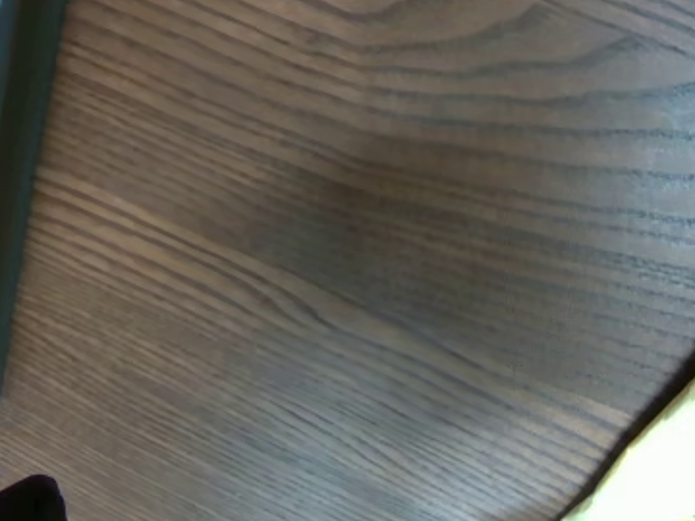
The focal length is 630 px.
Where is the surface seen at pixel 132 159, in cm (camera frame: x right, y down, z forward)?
(-8.6, -4.1, 26.0)

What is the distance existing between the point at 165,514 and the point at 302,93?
0.199 metres

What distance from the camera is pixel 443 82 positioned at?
22.1 cm

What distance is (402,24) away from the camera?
0.727ft

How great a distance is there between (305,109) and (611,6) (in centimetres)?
11.0

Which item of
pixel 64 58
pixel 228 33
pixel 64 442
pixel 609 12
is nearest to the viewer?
pixel 609 12

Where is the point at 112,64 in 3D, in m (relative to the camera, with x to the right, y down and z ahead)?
(-0.092, -0.077, 0.255)

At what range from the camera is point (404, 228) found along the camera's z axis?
0.769 feet

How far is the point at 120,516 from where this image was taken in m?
0.297

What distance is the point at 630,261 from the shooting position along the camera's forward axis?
0.702 ft

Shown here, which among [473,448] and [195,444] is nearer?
[473,448]

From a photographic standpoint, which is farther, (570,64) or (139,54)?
(139,54)

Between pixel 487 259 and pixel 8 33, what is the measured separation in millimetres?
181

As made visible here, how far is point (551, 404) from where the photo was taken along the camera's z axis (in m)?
0.231

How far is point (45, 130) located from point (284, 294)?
121 millimetres

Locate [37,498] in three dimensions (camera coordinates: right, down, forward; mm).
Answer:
(-41, 32, 84)

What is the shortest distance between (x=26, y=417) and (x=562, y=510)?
0.246m

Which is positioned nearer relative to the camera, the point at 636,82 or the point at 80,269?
the point at 636,82

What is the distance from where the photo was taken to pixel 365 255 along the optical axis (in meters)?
0.240

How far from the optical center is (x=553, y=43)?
20.9 cm

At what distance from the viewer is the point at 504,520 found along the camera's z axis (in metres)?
0.244

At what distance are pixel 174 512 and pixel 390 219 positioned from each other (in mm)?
171

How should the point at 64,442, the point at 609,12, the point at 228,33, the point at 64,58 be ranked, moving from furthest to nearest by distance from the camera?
the point at 64,442
the point at 64,58
the point at 228,33
the point at 609,12
